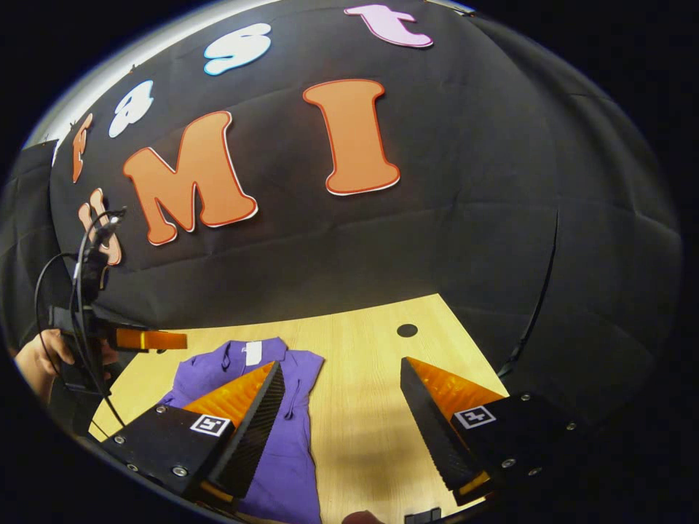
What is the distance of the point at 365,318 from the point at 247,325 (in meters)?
0.38

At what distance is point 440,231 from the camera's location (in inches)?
21.50

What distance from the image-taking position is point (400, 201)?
49.5 centimetres

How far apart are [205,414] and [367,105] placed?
0.53 m

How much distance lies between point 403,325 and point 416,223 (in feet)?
0.95

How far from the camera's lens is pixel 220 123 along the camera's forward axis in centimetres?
34.0

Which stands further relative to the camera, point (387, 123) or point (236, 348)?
point (236, 348)

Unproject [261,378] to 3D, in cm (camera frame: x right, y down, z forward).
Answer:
(-5.1, 7.9, 11.7)

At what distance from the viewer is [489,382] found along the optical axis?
1.108ft

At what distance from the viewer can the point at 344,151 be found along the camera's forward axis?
1.367ft

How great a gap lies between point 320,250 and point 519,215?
55.3 cm

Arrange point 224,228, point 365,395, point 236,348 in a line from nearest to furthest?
point 365,395
point 224,228
point 236,348

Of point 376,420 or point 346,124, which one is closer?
point 376,420

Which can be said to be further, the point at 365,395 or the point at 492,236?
the point at 492,236

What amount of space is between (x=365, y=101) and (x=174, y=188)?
46.1 centimetres

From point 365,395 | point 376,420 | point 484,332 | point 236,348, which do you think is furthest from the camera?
point 484,332

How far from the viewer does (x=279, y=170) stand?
42.3 centimetres

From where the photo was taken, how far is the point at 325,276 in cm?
59.0

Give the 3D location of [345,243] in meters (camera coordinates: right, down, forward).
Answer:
(-0.009, -0.049, 0.541)

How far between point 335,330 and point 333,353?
0.09 meters

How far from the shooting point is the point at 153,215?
1.384 ft

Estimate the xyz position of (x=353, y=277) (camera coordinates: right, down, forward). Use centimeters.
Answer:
(1.1, 4.6, 60.1)

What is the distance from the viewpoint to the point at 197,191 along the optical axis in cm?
41.3
